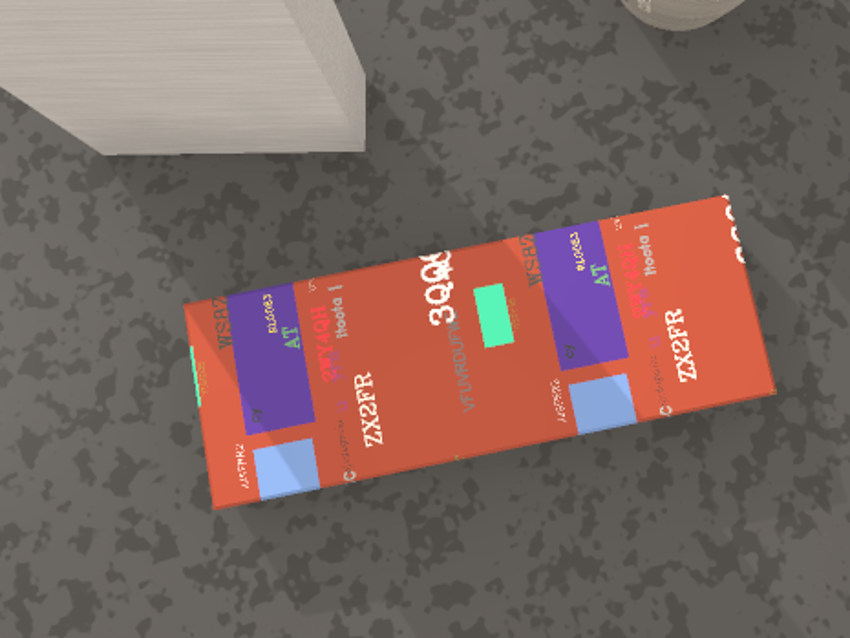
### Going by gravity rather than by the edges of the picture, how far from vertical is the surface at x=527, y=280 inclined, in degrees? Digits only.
90

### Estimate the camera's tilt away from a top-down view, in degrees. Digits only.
8

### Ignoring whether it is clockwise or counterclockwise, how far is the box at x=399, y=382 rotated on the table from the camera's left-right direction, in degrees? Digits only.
11

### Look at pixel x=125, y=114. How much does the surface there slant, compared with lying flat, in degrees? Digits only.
90

